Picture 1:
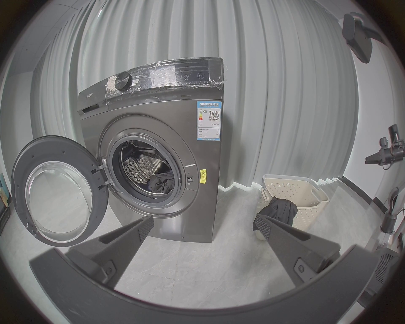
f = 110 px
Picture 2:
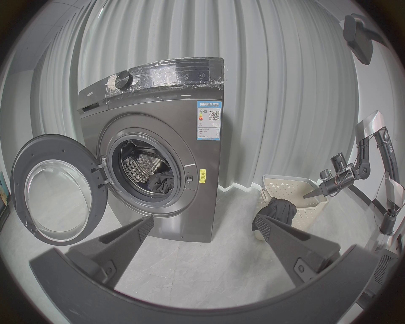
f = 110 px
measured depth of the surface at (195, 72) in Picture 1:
23.6 cm
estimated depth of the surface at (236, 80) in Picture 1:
65.5 cm
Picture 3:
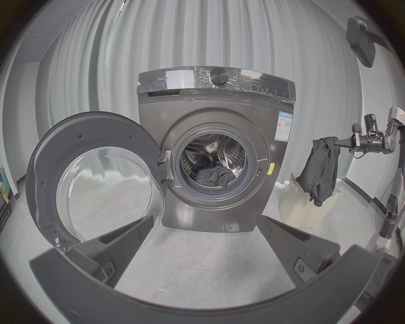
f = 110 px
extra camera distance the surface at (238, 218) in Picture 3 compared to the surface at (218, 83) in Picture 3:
25.4 cm
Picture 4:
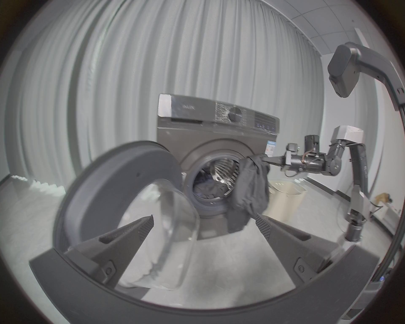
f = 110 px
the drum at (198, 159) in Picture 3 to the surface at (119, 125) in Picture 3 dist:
59.7 cm
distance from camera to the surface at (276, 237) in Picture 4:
6.2 cm
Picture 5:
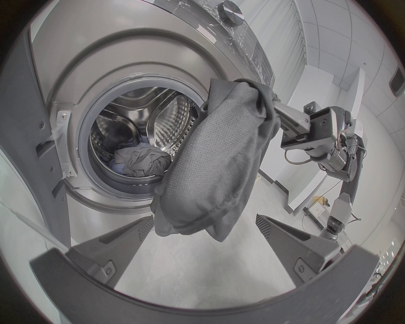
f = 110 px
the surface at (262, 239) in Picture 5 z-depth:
73.7 cm
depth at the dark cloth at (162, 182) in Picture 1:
50.9 cm
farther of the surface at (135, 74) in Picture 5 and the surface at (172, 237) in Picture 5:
The surface at (172, 237) in Picture 5
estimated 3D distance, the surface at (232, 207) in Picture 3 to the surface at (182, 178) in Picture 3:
28.7 cm
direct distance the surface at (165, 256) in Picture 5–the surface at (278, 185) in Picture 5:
270.1 cm
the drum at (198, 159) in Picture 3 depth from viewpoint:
79.1 cm
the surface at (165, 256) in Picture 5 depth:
40.0 cm
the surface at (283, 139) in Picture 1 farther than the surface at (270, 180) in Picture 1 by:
25.3 cm
